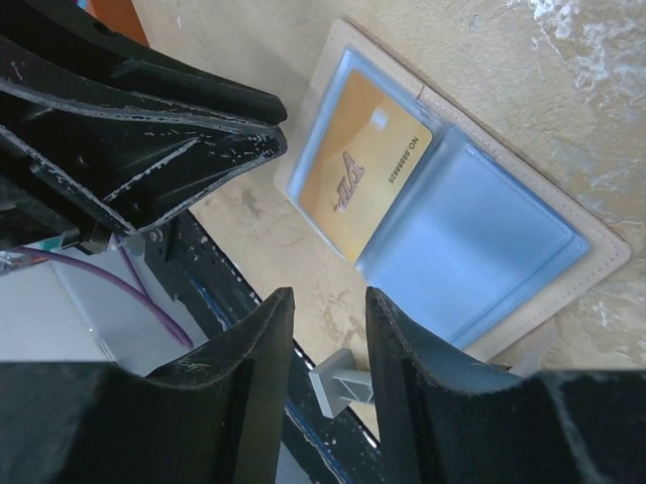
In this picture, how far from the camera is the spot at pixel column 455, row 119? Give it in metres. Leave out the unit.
0.163

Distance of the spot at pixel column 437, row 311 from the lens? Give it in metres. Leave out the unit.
0.191

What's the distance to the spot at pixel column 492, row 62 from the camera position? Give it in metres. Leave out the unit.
0.148

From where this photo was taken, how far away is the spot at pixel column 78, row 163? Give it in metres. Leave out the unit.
0.157

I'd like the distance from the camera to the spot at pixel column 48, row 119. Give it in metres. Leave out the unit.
0.146

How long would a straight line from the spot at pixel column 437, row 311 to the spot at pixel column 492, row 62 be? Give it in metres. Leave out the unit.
0.110

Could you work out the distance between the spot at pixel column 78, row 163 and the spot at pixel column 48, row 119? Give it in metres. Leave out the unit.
0.018

